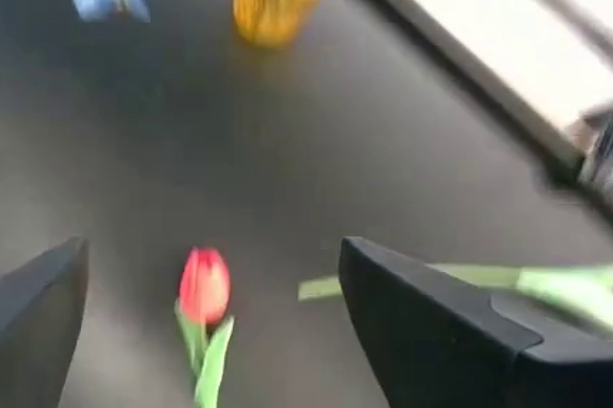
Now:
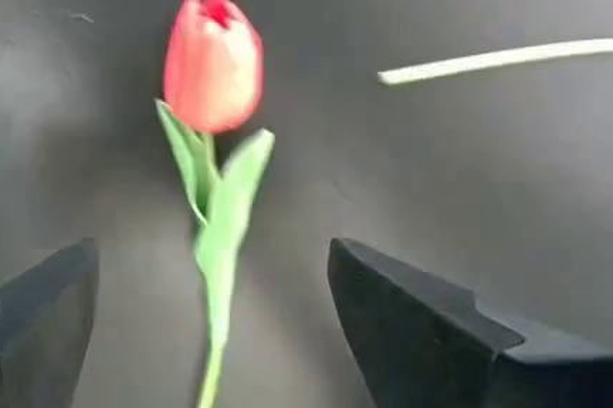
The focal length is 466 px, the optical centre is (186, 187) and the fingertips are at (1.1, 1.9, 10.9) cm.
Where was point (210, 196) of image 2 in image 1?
[203, 359]
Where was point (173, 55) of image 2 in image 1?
[184, 280]
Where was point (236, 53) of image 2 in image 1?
[216, 280]
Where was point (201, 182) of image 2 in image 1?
[198, 352]
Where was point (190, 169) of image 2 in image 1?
[193, 345]
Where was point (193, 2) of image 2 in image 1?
[197, 253]
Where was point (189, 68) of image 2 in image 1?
[192, 286]
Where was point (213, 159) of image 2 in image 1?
[205, 336]
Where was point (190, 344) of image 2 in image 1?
out of view
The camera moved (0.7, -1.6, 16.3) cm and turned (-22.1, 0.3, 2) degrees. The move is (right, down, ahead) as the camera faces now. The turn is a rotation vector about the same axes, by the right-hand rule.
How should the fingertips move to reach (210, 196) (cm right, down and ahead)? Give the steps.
In image 1: (203, 359)
Lens distortion: small
Without the rotation = (203, 359) rotated by (22.1, -0.3, -2) degrees = (202, 171)
Parallax in y = 171 − 196 = -25 px
Pixels from centre = 171 − 187 = -16 px
Depth = (focal length × move down − pixels from centre × move ahead) / parallax = (466 × (-1.6) − (-16) × 16.3) / (-25) = (-745.6 − (-260.8)) / (-25) = -484.8 / (-25) = 19.4 cm
Right of the camera = (x − centre x) × depth / focal length = (210 − 186) × 19.4 / 466 = 1.0 cm
Down from the camera = (y − centre y) × depth / focal length = (196 − 187) × 19.4 / 466 = 0.4 cm
Offset = (right, down, depth) − fingertips = (1.0, 0.4, 19.4) − (1.1, 1.9, 10.9) = (-0.1, -1.5, 8.5) cm
Between the fingers? no
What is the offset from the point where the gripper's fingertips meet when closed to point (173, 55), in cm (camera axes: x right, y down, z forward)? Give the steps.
In image 1: (184, 280)
Lens distortion: small
Without the rotation = (184, 280) rotated by (22.1, -0.3, -2) degrees = (182, 98)
Parallax in y = 98 − 55 = 43 px
Pixels from centre = 98 − 187 = -89 px
Depth = (focal length × move down − pixels from centre × move ahead) / parallax = (466 × (-1.6) − (-89) × 16.3) / 43 = (-745.6 − (-1450.7)) / 43 = 705.1 / 43 = 16.4 cm
Right of the camera = (x − centre x) × depth / focal length = (173 − 186) × 16.4 / 466 = -0.5 cm
Down from the camera = (y − centre y) × depth / focal length = (55 − 187) × 16.4 / 466 = -4.6 cm
Offset = (right, down, depth) − fingertips = (-0.5, -4.6, 16.4) − (1.1, 1.9, 10.9) = (-1.6, -6.5, 5.5) cm
Between the fingers? no
